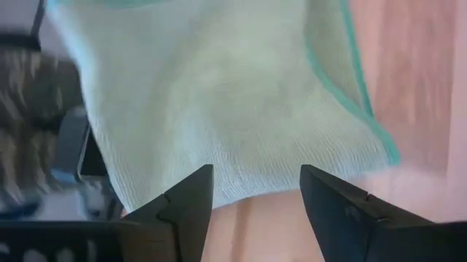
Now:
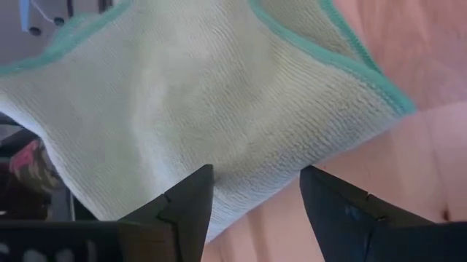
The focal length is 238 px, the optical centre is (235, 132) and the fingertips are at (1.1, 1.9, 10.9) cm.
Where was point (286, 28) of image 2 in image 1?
[324, 73]
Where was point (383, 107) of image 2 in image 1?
[382, 152]
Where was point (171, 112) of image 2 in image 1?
[215, 100]
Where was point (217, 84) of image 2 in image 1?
[261, 93]
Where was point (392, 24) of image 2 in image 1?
[393, 106]
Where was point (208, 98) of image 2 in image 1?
[251, 102]
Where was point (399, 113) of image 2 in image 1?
[390, 161]
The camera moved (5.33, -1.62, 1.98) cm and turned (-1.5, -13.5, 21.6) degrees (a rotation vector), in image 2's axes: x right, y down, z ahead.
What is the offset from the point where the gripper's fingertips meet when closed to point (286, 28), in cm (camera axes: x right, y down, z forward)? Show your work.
Match in image 1: (324, 73)
Lens distortion: small
With the camera's turn undone = (324, 73) rotated by (1.5, 13.5, -21.6) degrees = (361, 16)
Parallax in x = 361 - 286 = 75 px
Pixels from centre = 361 - 235 = 126 px
Depth = (focal length · move right - pixels from centre · move ahead) / parallax = (238 · 5.33 - 126 · 1.98) / 75 = (1268.54 - 249.48) / 75 = 1019.06 / 75 = 13.6 cm
Right of the camera = (x - centre x) · depth / focal length = (286 - 235) · 13.6 / 238 = 2.9 cm
Down from the camera = (y - centre y) · depth / focal length = (28 - 132) · 13.6 / 238 = -5.9 cm
From the fingertips = (right, down, depth) - fingertips = (2.9, -5.9, 13.6) - (1.1, 1.9, 10.9) = (1.8, -7.8, 2.7) cm
Is that point where the fingertips would close? no
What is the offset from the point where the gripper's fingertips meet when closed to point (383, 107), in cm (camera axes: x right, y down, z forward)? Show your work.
Match in image 1: (382, 152)
Lens distortion: small
With the camera's turn undone = (382, 152) rotated by (1.5, 13.5, -21.6) degrees = (469, 70)
Parallax in x = 469 - 383 = 86 px
Pixels from centre = 469 - 235 = 234 px
Depth = (focal length · move right - pixels from centre · move ahead) / parallax = (238 · 5.33 - 234 · 1.98) / 86 = (1268.54 - 463.32) / 86 = 805.22 / 86 = 9.4 cm
Right of the camera = (x - centre x) · depth / focal length = (383 - 235) · 9.4 / 238 = 5.8 cm
Down from the camera = (y - centre y) · depth / focal length = (107 - 132) · 9.4 / 238 = -1.0 cm
From the fingertips = (right, down, depth) - fingertips = (5.8, -1.0, 9.4) - (1.1, 1.9, 10.9) = (4.7, -2.9, -1.5) cm
Is that point where the fingertips would close? no
